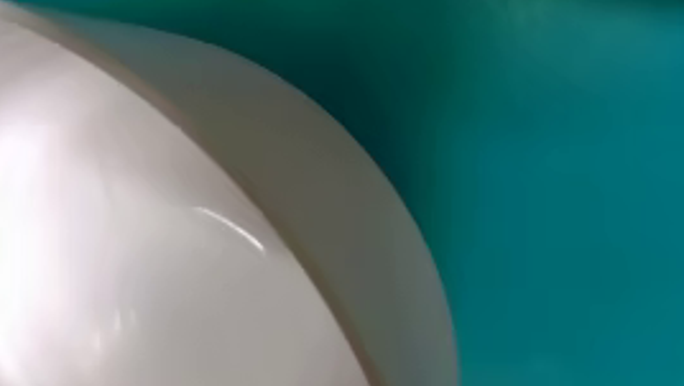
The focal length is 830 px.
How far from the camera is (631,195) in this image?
15.0cm

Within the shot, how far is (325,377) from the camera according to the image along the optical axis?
142mm

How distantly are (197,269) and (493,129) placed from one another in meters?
0.058

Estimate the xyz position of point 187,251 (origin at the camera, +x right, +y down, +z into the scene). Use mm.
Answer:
(-26, 10, 146)

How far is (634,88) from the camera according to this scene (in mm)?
146

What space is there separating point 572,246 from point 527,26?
41mm

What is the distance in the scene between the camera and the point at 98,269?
0.148 metres

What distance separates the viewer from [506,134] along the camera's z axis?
150 millimetres

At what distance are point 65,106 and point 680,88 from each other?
0.345 ft

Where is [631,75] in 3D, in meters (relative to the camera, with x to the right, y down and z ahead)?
(0.052, -0.021, 0.146)

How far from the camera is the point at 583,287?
0.154 meters

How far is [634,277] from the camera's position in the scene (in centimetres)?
15.2

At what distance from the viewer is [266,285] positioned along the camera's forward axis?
0.145 meters

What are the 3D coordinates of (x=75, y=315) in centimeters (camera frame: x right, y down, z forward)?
(-4.6, 2.2, 14.8)

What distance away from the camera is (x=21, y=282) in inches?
5.74
